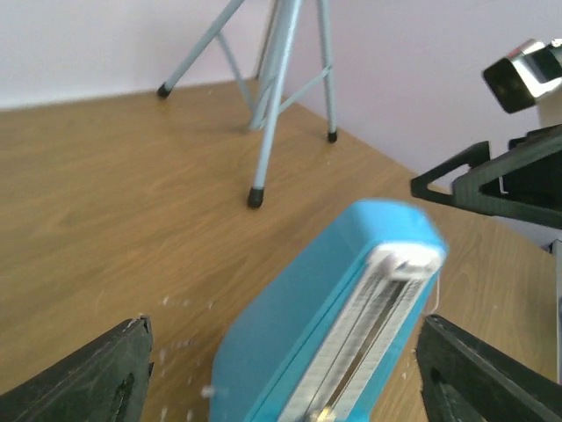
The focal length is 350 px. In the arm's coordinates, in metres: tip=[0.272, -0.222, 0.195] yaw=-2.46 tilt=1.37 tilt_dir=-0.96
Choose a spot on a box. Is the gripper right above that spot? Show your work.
Box: pixel (325, 316)
Going straight down, the gripper lands: below the image
Error right in the image: about 0.028 m
Error up in the image: about 0.033 m
Image right, in the arm's axes = (cos(yaw), sin(yaw)) = (cos(-2.46), sin(-2.46)) = (-0.777, -0.630)
Image up, in the arm's axes = (-sin(yaw), cos(yaw)) = (0.630, -0.777)
Move = error right * image right + error up * image up = 0.028 * (-0.777, -0.630) + 0.033 * (0.630, -0.777) = (-0.001, -0.043) m
New position = tip + move = (0.272, -0.222) + (-0.001, -0.043) = (0.271, -0.265) m
Length of the move = sqrt((-0.001)^2 + (-0.043)^2) = 0.043 m
Lined up (within 0.02 m)? 0.043 >= 0.02, so no
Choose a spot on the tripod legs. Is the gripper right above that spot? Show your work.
Tripod legs: pixel (272, 98)
Going straight down, the gripper lands: below the image
Error right in the image: about 0.009 m
Error up in the image: about 0.354 m
Image right, in the arm's axes = (cos(yaw), sin(yaw)) = (cos(-2.46), sin(-2.46)) = (-0.777, -0.630)
Image up, in the arm's axes = (-sin(yaw), cos(yaw)) = (0.630, -0.777)
Move = error right * image right + error up * image up = 0.009 * (-0.777, -0.630) + 0.354 * (0.630, -0.777) = (0.216, -0.281) m
New position = tip + move = (0.272, -0.222) + (0.216, -0.281) = (0.488, -0.503) m
Length of the move = sqrt(0.216^2 + (-0.281)^2) = 0.354 m
Lined up (within 0.02 m)? 0.354 >= 0.02, so no
